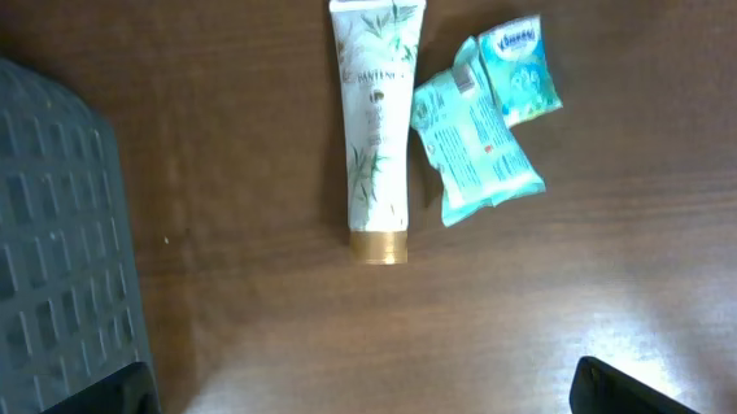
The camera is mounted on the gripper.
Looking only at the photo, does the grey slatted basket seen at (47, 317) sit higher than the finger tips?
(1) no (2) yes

2

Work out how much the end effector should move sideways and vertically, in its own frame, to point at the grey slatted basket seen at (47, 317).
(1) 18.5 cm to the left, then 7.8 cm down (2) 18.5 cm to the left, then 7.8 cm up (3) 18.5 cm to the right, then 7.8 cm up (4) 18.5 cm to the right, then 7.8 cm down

1

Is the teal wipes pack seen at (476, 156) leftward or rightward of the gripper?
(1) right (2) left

1

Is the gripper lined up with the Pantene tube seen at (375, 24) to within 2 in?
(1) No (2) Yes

1

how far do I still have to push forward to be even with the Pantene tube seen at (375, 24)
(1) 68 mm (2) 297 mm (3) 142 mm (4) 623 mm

2

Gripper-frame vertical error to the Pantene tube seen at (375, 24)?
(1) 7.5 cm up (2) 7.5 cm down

1

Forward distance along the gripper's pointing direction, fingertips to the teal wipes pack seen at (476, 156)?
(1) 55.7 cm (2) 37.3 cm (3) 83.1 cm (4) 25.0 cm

4

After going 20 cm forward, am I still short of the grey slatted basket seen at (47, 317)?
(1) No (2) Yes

1

